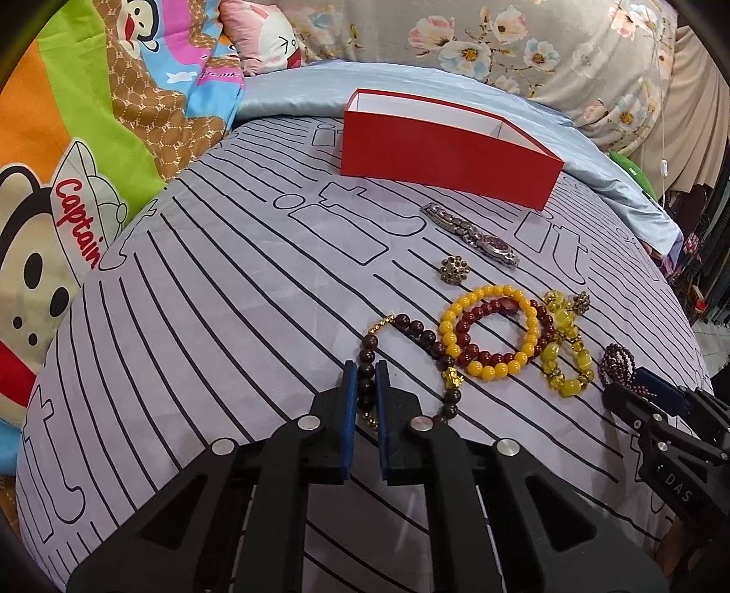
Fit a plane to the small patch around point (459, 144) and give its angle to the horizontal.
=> 89°.
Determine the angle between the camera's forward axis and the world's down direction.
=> 40°.
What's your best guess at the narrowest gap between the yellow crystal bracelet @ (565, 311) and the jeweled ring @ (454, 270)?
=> 5.8 centimetres.
